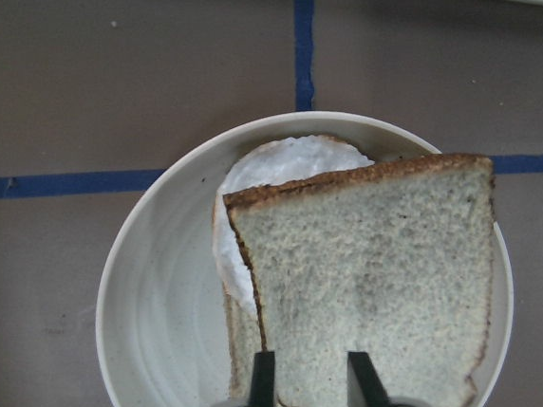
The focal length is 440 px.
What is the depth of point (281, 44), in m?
0.209
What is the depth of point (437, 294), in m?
0.192
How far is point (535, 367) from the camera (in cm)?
25.9
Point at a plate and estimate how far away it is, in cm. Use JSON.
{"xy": [160, 319], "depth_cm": 21.5}
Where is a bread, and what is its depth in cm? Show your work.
Position in the image: (367, 258)
Endpoints: (258, 326), (491, 277)
Apparent size = √((491 − 258)² + (326 − 277)²) = 238 px
Actual size ≈ 10.3 cm
Distance = focal length × actual size ÷ apparent size = 440 × 10.3 ÷ 238 = 19.0 cm
